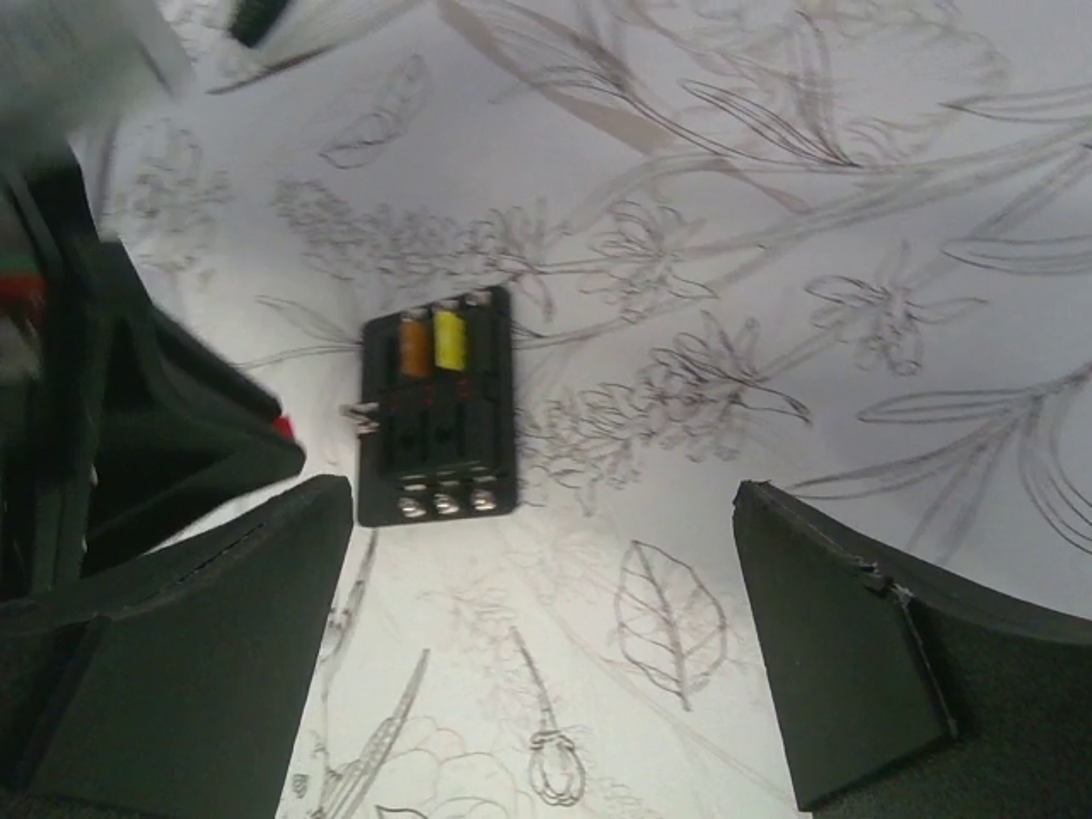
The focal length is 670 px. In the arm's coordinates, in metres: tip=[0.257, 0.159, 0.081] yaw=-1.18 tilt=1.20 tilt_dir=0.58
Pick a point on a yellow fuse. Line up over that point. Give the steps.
Yellow fuse: at (449, 323)
Where the gripper would land: (640, 527)
Error right in the image ≈ -0.054 m
Error up in the image ≈ 0.069 m
Image right, in the arm's axes = (cos(yaw), sin(yaw)) = (cos(-1.18), sin(-1.18)) = (0.381, -0.925)
Image up, in the arm's axes = (-sin(yaw), cos(yaw)) = (0.925, 0.381)
Move = error right * image right + error up * image up = -0.054 * (0.381, -0.925) + 0.069 * (0.925, 0.381) = (0.043, 0.076) m
Goal = tip + move = (0.257, 0.159) + (0.043, 0.076) = (0.300, 0.235) m
Length of the move = sqrt(0.043^2 + 0.076^2) = 0.087 m
Lined up to begin with (within 0.02 m)? 0.087 >= 0.02, so no
